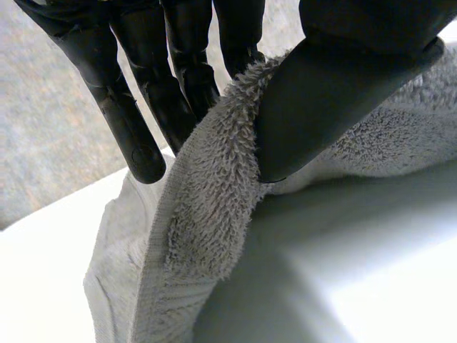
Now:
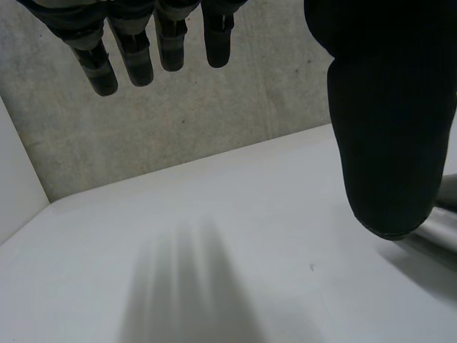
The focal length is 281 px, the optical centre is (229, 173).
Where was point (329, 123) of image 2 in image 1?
hidden
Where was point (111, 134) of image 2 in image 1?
[52, 146]
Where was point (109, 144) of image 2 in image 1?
[53, 157]
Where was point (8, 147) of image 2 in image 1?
out of view
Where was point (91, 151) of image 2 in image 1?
[34, 168]
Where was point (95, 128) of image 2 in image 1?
[33, 142]
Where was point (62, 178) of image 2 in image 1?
[8, 202]
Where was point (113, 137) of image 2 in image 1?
[55, 149]
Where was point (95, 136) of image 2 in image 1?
[35, 151]
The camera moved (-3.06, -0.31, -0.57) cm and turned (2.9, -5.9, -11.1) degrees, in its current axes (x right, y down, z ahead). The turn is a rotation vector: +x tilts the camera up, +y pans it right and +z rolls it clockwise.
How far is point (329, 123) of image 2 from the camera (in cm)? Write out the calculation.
Same point in image 1: hidden, so can't triangulate
Depth by eye ≈ 76.0 cm
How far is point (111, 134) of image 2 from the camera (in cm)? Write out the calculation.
Same point in image 1: (52, 146)
Lens distortion: small
Without the rotation = (52, 146) rotated by (-2.9, 5.9, 11.1) degrees = (97, 133)
Shift in x = 97 − 111 = -14 px
Pixels from centre = 97 − 229 = -132 px
Depth = (focal length × move right − pixels from centre × move ahead) ÷ shift = (281 × (-3.06) − (-132) × (-0.57)) ÷ (-14) = (-859.86 − 75.24) ÷ (-14) = -935.1 ÷ (-14) = 66.8 cm
